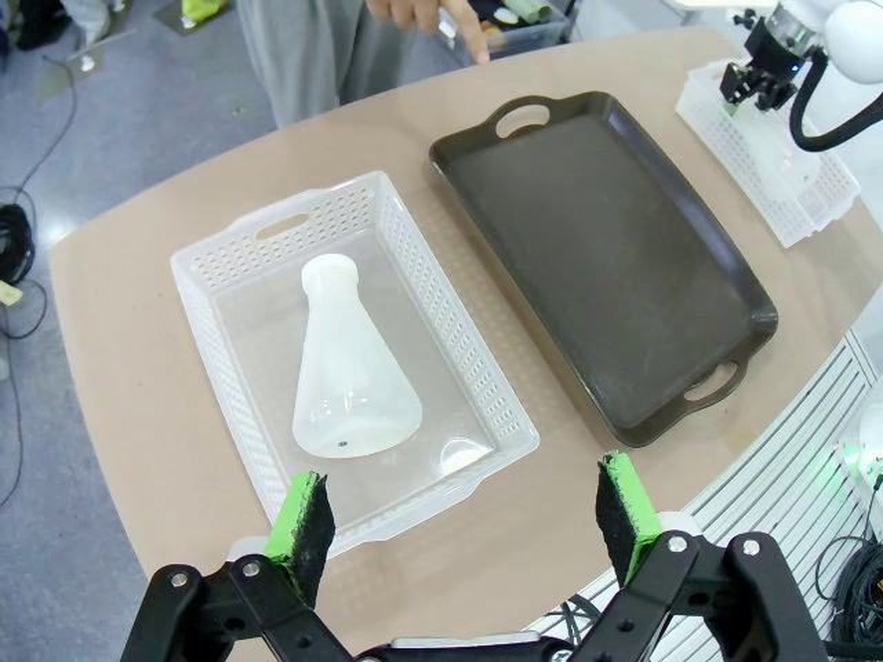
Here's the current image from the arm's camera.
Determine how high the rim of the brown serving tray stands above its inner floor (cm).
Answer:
2.5
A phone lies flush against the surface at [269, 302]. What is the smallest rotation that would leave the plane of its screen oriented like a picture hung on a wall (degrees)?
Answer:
89
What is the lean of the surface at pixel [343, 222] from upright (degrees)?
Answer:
7
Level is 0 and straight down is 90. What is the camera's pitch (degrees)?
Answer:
69
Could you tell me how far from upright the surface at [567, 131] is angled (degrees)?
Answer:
88
